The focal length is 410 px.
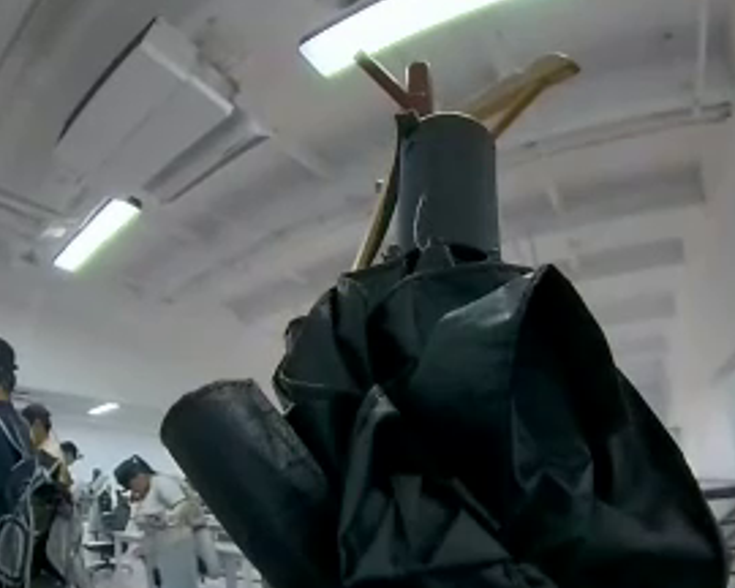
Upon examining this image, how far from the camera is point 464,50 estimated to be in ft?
7.343

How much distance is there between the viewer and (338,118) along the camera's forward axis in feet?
8.754

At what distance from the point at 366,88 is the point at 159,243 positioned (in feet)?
7.640

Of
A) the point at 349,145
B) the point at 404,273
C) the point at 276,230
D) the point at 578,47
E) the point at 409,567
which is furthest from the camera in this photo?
the point at 276,230

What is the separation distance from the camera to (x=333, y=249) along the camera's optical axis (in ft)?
12.419

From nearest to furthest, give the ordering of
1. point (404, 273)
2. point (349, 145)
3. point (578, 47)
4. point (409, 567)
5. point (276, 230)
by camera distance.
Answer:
1. point (409, 567)
2. point (404, 273)
3. point (578, 47)
4. point (349, 145)
5. point (276, 230)

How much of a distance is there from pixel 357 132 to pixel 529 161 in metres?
1.171

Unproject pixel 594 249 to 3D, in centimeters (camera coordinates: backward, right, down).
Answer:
(-373.5, 218.7, -53.9)

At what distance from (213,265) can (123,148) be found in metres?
2.118

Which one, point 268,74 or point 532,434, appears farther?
point 268,74

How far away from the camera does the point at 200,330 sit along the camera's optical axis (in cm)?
464.6

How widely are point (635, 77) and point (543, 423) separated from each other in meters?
2.929

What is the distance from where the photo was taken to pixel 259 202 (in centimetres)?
337.5

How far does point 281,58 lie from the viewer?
7.412ft

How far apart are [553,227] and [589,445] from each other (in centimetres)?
394.8

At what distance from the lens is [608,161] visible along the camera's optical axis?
9.579 ft

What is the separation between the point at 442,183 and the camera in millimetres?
124

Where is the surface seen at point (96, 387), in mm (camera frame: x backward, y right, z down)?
(-3878, -2747, 783)

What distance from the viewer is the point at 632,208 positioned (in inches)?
125.07

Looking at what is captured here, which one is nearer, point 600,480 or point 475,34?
point 600,480

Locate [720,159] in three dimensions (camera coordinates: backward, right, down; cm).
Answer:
(-246.0, 252.3, -120.2)

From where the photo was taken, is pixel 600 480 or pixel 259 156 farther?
pixel 259 156

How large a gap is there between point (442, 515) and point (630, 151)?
3538 mm
